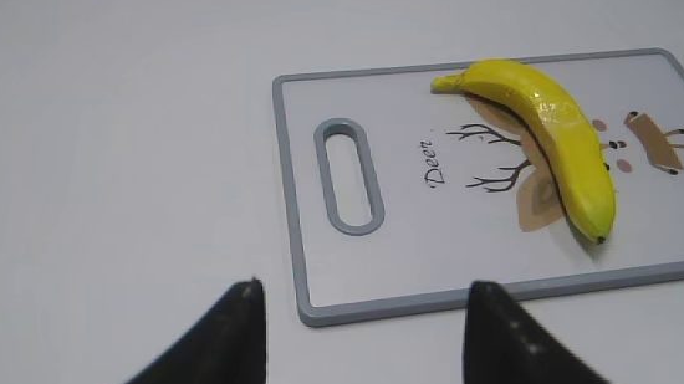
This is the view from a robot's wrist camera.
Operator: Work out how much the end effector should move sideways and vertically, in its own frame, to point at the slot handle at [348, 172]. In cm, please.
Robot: Left 0.8 cm and down 8.9 cm
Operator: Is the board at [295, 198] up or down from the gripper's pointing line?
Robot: Down
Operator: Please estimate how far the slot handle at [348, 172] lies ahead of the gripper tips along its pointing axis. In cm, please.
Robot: 31.9 cm
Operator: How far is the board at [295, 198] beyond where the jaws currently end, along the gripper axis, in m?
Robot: 0.292 m
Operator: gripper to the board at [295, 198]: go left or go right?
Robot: Left
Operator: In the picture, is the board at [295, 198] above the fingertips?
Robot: Yes
